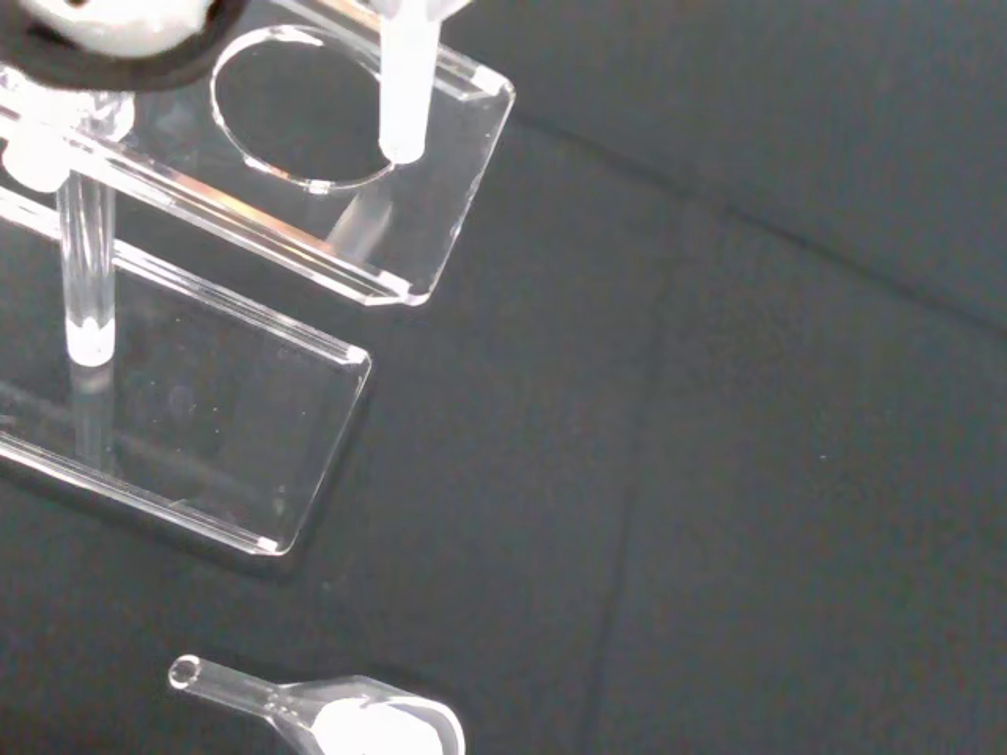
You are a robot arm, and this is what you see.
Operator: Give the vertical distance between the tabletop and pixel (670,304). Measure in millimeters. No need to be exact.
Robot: 0 millimeters
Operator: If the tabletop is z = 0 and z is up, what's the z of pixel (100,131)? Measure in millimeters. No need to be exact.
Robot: 182 millimeters
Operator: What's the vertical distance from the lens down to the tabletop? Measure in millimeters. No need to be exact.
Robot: 370 millimeters
